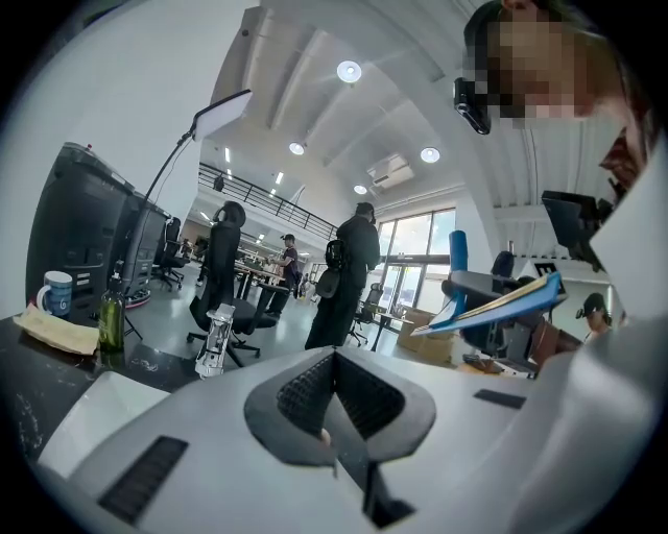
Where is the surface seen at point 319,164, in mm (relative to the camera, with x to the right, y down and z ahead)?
(-540, -4298, 5743)

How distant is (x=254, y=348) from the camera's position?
4.093 ft

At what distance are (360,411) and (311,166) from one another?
7164mm

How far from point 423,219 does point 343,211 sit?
355.7 centimetres

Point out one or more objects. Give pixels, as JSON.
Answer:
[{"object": "squeegee", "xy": [500, 304]}]

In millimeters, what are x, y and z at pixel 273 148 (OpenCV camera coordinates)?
(-2245, -4589, 4928)

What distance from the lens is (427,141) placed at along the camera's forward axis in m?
3.325

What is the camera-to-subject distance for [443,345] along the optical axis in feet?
9.373

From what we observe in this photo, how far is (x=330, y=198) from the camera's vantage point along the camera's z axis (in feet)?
22.357

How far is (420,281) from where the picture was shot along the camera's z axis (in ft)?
15.362

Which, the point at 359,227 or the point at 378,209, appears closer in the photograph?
the point at 359,227

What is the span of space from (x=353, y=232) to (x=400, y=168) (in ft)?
15.677

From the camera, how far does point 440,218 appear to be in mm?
4537

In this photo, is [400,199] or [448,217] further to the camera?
[400,199]

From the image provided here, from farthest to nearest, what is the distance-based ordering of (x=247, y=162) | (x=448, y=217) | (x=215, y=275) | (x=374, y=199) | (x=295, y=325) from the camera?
(x=374, y=199) → (x=247, y=162) → (x=448, y=217) → (x=295, y=325) → (x=215, y=275)

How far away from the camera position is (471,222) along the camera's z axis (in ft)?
10.976

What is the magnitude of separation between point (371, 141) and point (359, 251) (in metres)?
5.077

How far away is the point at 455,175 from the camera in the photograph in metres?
3.670
